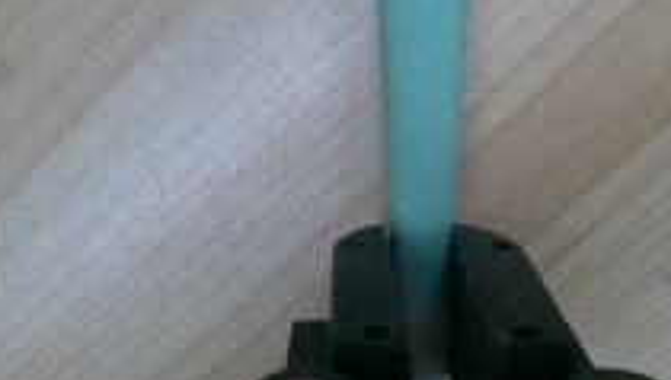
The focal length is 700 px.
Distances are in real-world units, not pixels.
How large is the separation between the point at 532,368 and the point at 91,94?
0.273ft

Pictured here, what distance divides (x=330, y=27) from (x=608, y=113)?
0.047 m

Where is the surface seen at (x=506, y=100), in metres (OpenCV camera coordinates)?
(0.028, -0.014, 0.113)

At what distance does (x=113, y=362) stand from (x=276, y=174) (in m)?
0.043

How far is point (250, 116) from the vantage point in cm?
11.5

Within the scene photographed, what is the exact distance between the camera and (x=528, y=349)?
72 millimetres

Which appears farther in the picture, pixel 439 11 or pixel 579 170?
pixel 579 170

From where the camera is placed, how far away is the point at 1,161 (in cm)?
11.8

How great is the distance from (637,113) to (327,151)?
0.051 metres

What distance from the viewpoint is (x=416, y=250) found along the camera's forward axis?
3.77 inches

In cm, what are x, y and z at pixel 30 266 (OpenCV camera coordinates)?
(-5.2, 1.3, 11.8)

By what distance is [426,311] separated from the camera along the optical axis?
98mm

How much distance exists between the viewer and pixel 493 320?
0.076m

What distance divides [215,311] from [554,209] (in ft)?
0.193

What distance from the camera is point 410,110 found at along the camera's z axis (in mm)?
91

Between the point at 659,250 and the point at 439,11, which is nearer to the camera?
the point at 439,11

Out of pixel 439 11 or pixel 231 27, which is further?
pixel 231 27

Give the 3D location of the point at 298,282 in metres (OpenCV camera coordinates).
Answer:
(-0.006, 0.016, 0.115)

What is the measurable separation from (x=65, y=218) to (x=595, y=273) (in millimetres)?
89

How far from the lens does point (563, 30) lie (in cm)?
11.3

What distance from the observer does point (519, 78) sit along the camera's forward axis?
11.3cm
